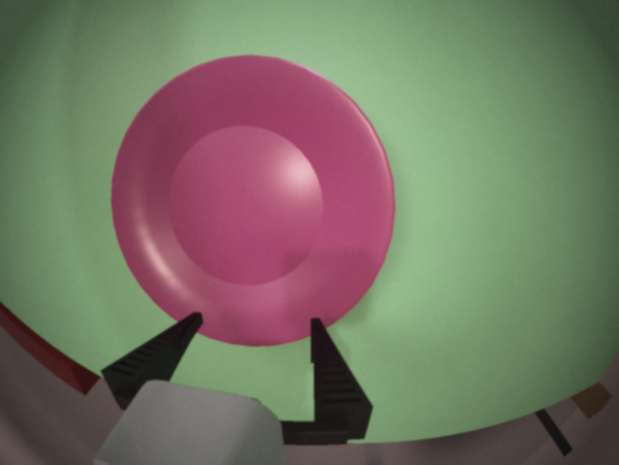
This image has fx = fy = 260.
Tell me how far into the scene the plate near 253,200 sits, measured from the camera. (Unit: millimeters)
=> Looks like 154 millimeters.
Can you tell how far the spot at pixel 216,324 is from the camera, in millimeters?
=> It's about 164 millimeters away.
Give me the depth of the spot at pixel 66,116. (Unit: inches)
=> That's 5.4 inches.
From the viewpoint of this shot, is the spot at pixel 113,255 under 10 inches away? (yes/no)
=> Yes.
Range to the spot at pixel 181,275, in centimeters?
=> I'd estimate 16.3 centimeters.
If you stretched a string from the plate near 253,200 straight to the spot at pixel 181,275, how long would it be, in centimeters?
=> Estimated: 7.6 centimeters.
